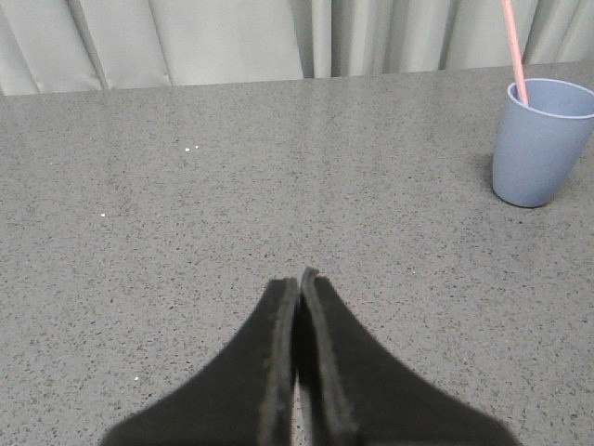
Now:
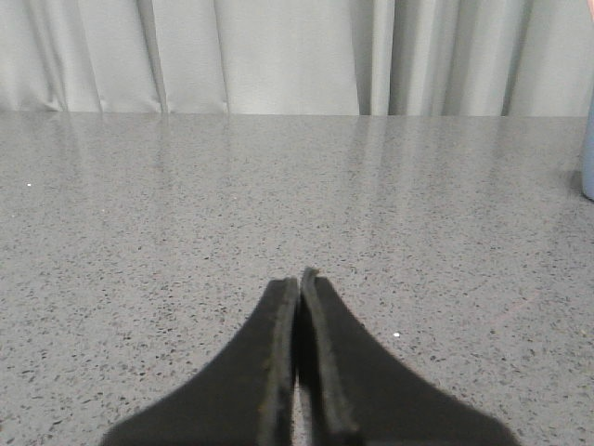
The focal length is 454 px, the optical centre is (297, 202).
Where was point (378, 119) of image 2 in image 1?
[321, 82]
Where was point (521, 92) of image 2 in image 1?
[458, 41]
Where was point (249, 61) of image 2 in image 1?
[186, 31]
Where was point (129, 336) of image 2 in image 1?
[120, 402]
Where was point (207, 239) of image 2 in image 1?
[170, 279]
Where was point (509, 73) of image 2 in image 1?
[446, 26]
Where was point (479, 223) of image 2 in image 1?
[401, 235]
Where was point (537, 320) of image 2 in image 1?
[434, 346]
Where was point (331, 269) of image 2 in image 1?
hidden
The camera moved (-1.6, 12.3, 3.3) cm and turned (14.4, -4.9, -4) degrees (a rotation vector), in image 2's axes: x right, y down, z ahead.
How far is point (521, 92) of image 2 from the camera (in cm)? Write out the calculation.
Match in image 1: (458, 41)
Lens distortion: small
Corrected for the turn = (458, 41) rotated by (-14.4, 4.9, 4) degrees = (500, 170)
Disparity in y = 170 - 92 = 78 px
Pixels from centre = 170 - 202 = -32 px
Depth = (focal length * move down - pixels from centre * move ahead) / disparity = (454 * 12.3 - (-32) * 3.3) / 78 = (5584.2 - (-105.6)) / 78 = 5689.8 / 78 = 72.9 cm
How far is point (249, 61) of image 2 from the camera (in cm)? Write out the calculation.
Match in image 1: (186, 31)
Lens distortion: small
Corrected for the turn = (186, 31) rotated by (-14.4, 4.9, 4) degrees = (239, 149)
Disparity in y = 149 - 61 = 88 px
Pixels from centre = 149 - 202 = -53 px
Depth = (focal length * move down - pixels from centre * move ahead) / disparity = (454 * 12.3 - (-53) * 3.3) / 88 = (5584.2 - (-174.9)) / 88 = 5759.1 / 88 = 65.4 cm
